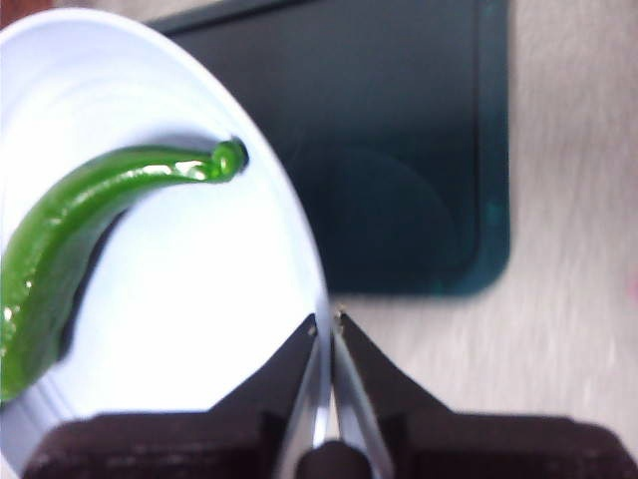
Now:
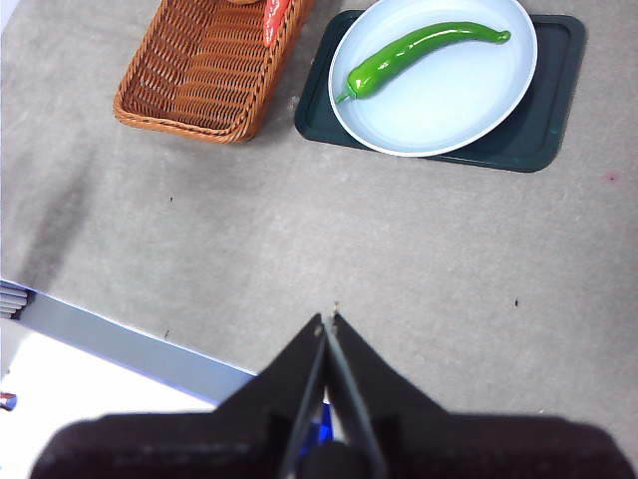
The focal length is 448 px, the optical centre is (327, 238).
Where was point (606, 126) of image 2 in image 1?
[597, 173]
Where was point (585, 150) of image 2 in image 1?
[567, 235]
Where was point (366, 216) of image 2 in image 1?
hidden
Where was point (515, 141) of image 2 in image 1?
[428, 243]
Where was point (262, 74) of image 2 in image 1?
out of view
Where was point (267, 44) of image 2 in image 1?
out of view
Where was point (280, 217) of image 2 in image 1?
hidden
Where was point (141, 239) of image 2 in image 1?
out of view
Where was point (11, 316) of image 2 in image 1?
out of view
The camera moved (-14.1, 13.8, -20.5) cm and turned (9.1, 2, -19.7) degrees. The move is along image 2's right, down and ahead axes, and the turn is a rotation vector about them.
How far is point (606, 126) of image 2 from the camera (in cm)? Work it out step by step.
Match in image 1: (597, 173)
Lens distortion: small
Without the rotation = (597, 173) rotated by (-9.1, -2, 19.7) degrees = (572, 334)
Parallax in y = 334 - 126 = 208 px
Pixels from centre = 334 - 238 = 96 px
Depth = (focal length · move down - pixels from centre · move ahead) / parallax = (448 · 13.8 - 96 · (-20.5)) / 208 = (6182.4 - (-1968)) / 208 = 8150.4 / 208 = 39.2 cm
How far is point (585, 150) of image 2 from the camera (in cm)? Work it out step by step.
Match in image 1: (567, 235)
Lens distortion: small
Without the rotation = (567, 235) rotated by (-9.1, -2, 19.7) degrees = (528, 384)
Parallax in y = 384 - 150 = 234 px
Pixels from centre = 384 - 238 = 146 px
Depth = (focal length · move down - pixels from centre · move ahead) / parallax = (448 · 13.8 - 146 · (-20.5)) / 234 = (6182.4 - (-2993)) / 234 = 9175.4 / 234 = 39.2 cm
